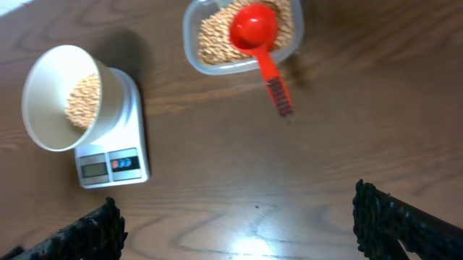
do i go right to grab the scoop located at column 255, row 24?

yes

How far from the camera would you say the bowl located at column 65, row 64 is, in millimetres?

398 mm

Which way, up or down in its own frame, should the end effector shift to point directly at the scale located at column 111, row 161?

down

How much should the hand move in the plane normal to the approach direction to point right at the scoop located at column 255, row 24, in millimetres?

33 mm right and 68 mm up

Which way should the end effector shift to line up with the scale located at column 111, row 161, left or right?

left

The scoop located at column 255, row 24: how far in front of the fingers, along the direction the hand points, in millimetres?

280 mm

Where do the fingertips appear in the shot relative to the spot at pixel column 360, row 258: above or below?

above

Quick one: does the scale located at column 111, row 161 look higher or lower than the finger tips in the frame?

higher

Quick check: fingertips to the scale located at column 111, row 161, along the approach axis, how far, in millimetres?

289 mm

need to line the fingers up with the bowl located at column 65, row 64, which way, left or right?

left

